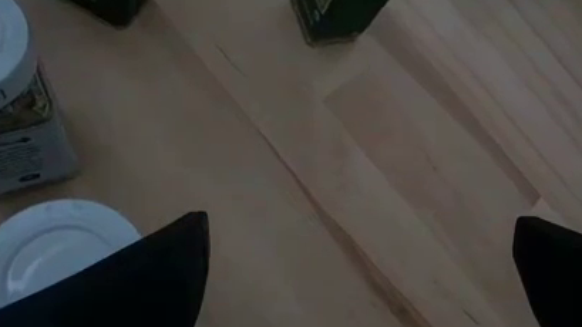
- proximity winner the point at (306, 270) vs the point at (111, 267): The point at (111, 267).
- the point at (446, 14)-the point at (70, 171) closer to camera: The point at (70, 171).
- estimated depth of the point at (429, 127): 31.3 centimeters.
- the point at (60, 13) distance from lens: 26.4 centimeters.
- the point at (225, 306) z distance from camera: 24.2 centimeters.
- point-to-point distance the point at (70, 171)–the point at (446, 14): 28.4 centimeters.
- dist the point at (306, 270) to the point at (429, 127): 13.2 centimeters.
